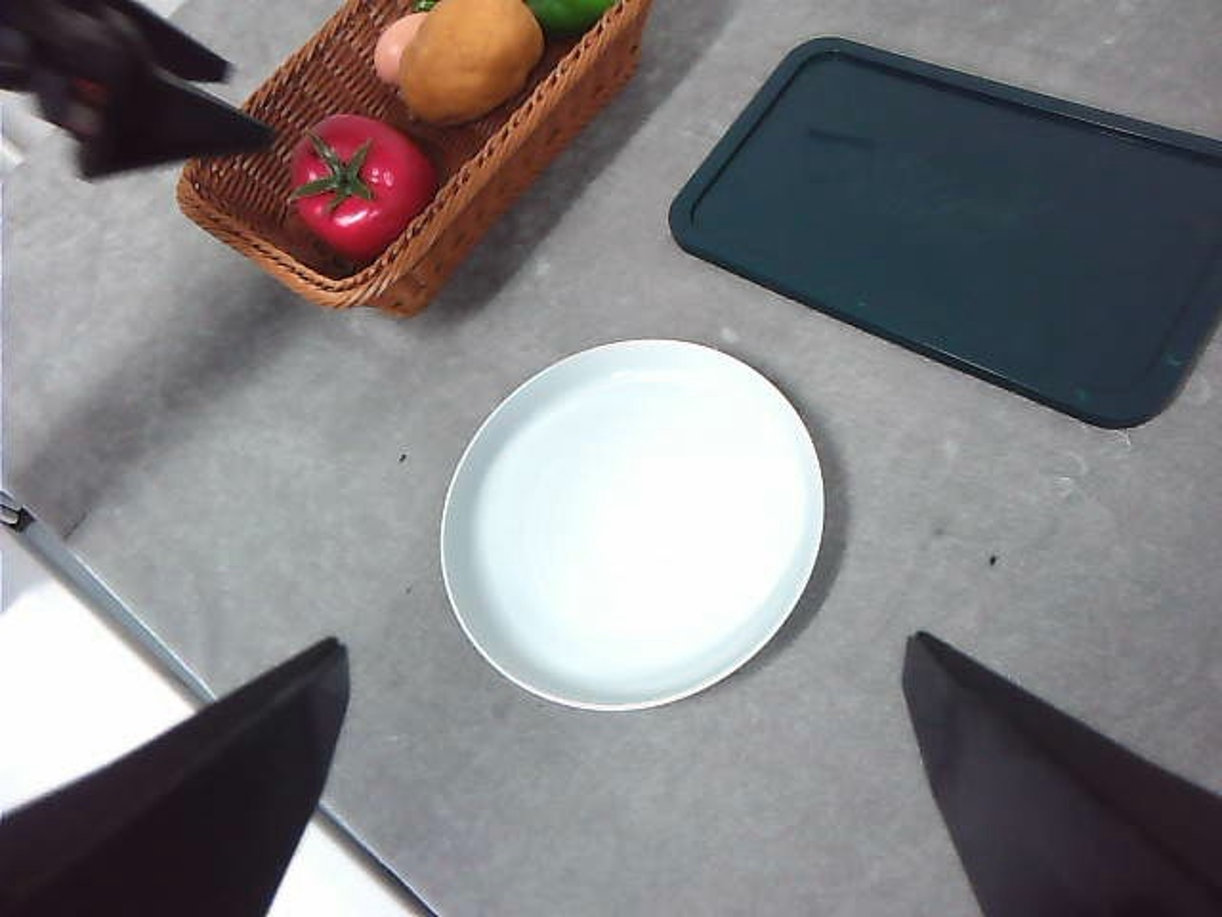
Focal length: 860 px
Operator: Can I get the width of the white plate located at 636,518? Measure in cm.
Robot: 18.5 cm
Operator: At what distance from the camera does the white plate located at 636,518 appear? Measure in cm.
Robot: 41.6 cm
